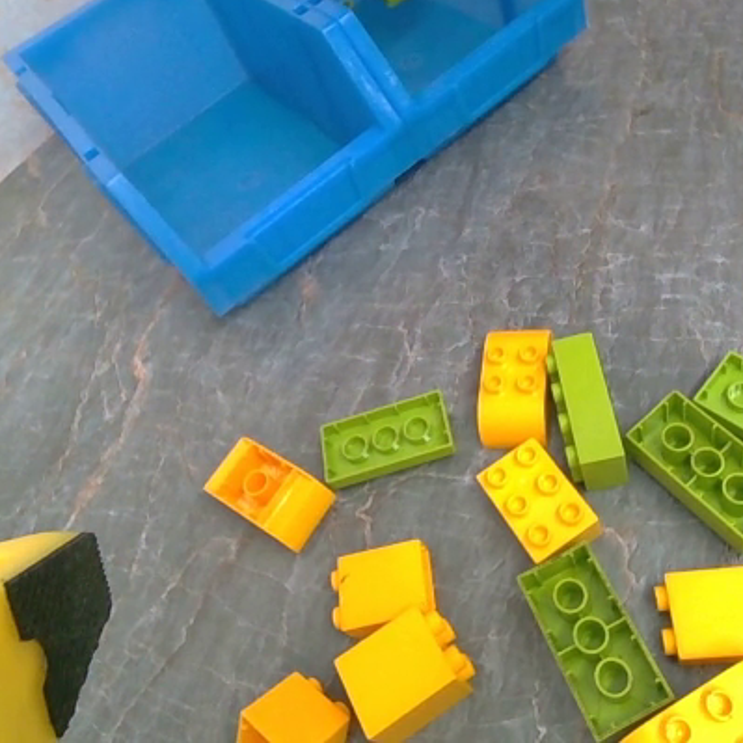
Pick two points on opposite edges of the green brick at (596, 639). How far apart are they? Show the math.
Real size ≈ 3.2 cm
Edges: (557, 659), (632, 622)
Apparent size = √((632 − 557)² + (659 − 622)²) = 84 px
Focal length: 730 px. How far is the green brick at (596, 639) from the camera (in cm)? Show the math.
Distance = focal length × real size / apparent size = 730 × 3.2 / 84 = 27.8 cm
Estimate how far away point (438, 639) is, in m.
0.288
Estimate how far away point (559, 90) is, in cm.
49.6
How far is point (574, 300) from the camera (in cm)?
39.2
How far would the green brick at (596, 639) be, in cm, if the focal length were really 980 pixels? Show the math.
Distance = focal length × real size / apparent size = 980 × 3.2 / 84 = 37.3 cm
